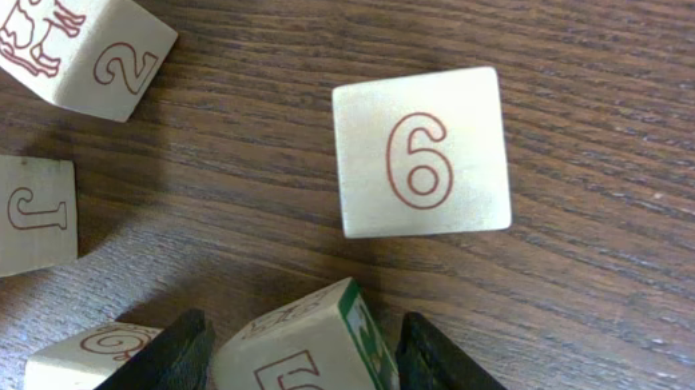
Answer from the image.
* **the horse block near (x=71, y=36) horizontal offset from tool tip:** left 5.3 centimeters
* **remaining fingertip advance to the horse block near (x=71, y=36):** 3.1 centimeters
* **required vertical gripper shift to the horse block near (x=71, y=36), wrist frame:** up 5.9 centimeters
